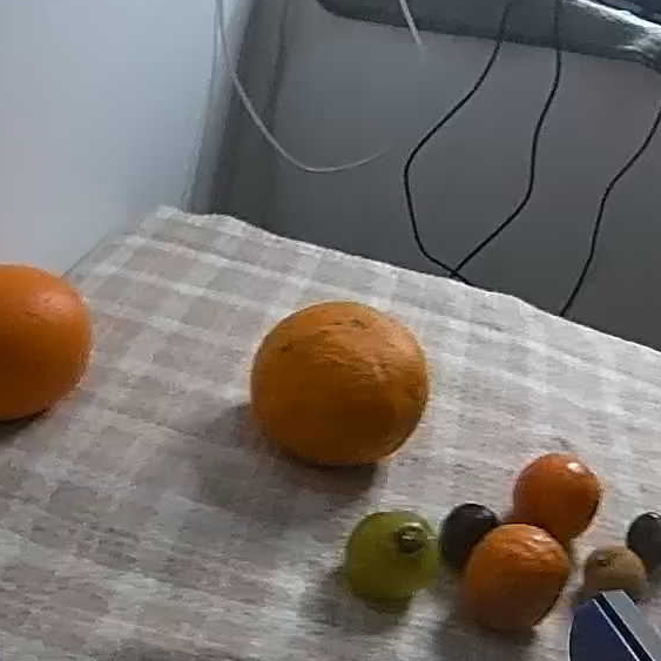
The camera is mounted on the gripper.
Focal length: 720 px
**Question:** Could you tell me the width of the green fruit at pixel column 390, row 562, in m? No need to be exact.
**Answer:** roughly 0.03 m

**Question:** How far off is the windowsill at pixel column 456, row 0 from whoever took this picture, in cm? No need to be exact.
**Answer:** roughly 57 cm

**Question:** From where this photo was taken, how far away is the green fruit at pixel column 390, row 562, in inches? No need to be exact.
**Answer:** roughly 9 in

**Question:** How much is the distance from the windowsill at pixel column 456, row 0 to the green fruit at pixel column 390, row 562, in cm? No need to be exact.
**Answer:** roughly 55 cm

